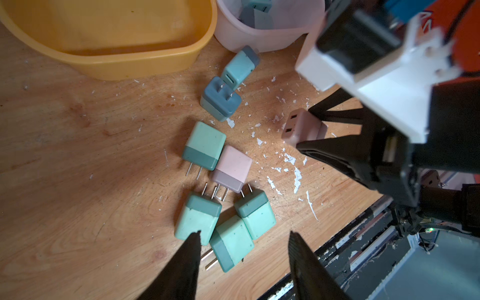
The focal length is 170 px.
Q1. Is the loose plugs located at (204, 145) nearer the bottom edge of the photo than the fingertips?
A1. no

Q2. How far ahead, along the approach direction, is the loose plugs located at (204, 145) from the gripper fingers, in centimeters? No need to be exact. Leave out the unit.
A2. 11

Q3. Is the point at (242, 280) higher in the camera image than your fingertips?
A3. no

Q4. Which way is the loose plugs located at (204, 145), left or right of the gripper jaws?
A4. left

